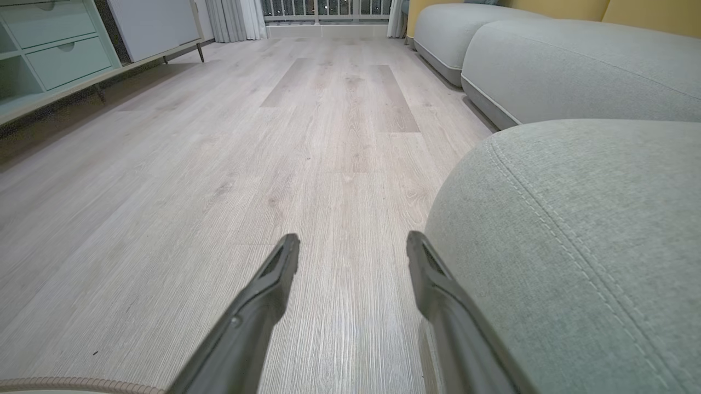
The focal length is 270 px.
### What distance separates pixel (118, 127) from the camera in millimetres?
1223 mm.

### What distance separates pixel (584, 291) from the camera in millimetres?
153 mm.

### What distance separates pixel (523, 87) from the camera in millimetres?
872 mm.

